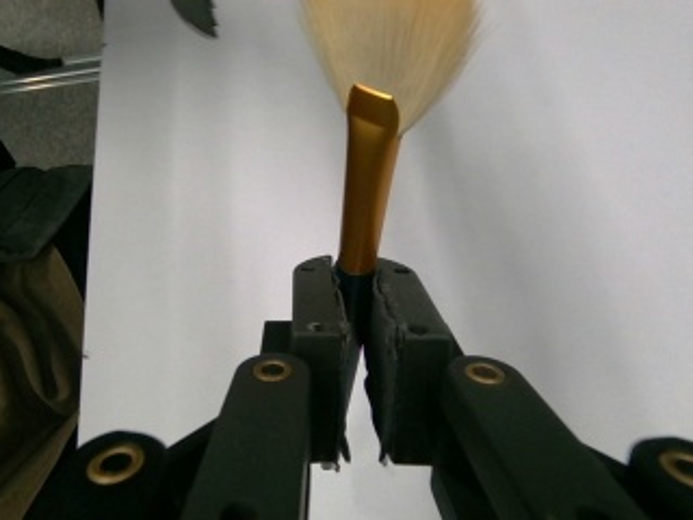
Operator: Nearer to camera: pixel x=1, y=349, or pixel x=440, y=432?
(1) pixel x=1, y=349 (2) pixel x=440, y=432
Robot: 2
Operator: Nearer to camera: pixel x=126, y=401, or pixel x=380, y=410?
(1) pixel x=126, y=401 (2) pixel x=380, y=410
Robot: 2
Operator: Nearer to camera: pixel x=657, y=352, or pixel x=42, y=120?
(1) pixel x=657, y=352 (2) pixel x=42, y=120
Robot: 1
